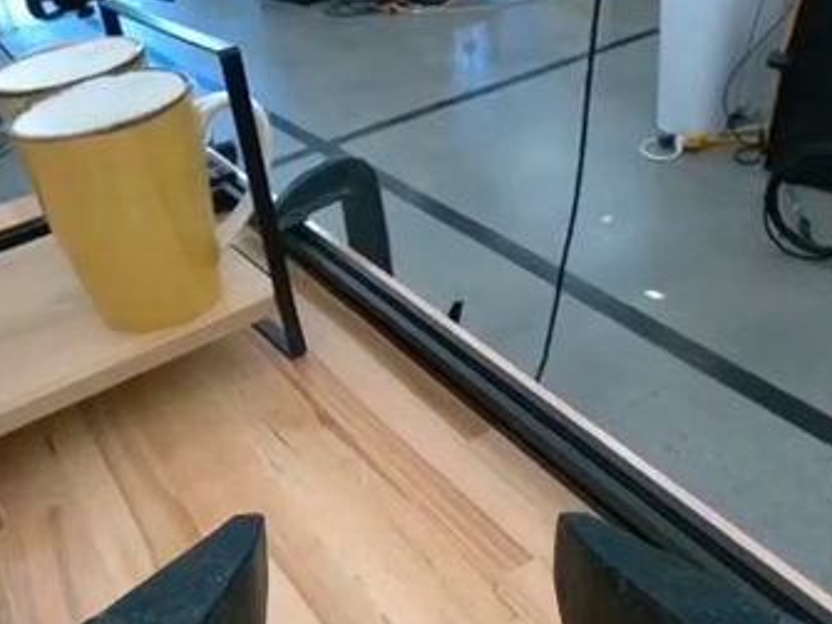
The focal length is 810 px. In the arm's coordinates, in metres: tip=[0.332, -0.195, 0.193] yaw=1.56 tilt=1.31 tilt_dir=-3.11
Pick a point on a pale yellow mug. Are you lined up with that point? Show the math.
Pale yellow mug: at (125, 205)
Spot straight below the gripper: below the image
Gap right in the image ≈ -0.130 m
Gap up in the image ≈ 0.307 m
Image right, in the arm's axes = (cos(yaw), sin(yaw)) = (cos(1.56), sin(1.56)) = (0.011, 1.000)
Image up, in the arm's axes = (-sin(yaw), cos(yaw)) = (-1.000, 0.011)
Move = gap right × image right + gap up × image up = -0.130 × (0.011, 1.000) + 0.307 × (-1.000, 0.011) = (-0.308, -0.127) m
Goal = tip + move = (0.332, -0.195) + (-0.308, -0.127) = (0.024, -0.322) m
Length of the move = √((-0.308)² + (-0.127)²) = 0.333 m
Lined up (within 0.02 m)? 0.333 ≥ 0.02, so no
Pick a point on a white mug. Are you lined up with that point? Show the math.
White mug: at (65, 70)
Spot straight below the gripper: below the image
Gap right in the image ≈ -0.172 m
Gap up in the image ≈ 0.399 m
Image right, in the arm's axes = (cos(yaw), sin(yaw)) = (cos(1.56), sin(1.56)) = (0.011, 1.000)
Image up, in the arm's axes = (-sin(yaw), cos(yaw)) = (-1.000, 0.011)
Move = gap right × image right + gap up × image up = -0.172 × (0.011, 1.000) + 0.399 × (-1.000, 0.011) = (-0.401, -0.168) m
Goal = tip + move = (0.332, -0.195) + (-0.401, -0.168) = (-0.069, -0.363) m
Length of the move = √((-0.401)² + (-0.168)²) = 0.435 m
Lined up (within 0.02 m)? 0.435 ≥ 0.02, so no
